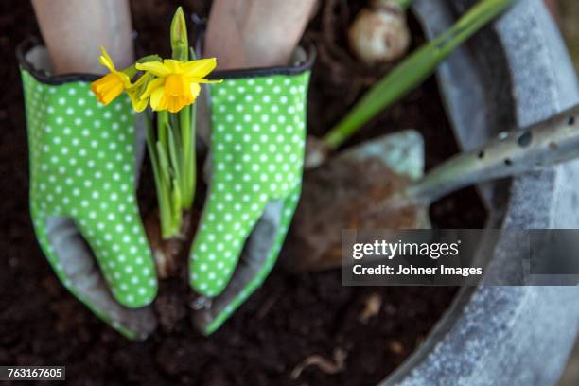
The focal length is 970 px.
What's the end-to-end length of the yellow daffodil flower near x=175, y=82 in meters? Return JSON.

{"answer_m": 0.046}

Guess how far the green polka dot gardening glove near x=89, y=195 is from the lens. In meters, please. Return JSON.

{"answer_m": 0.739}

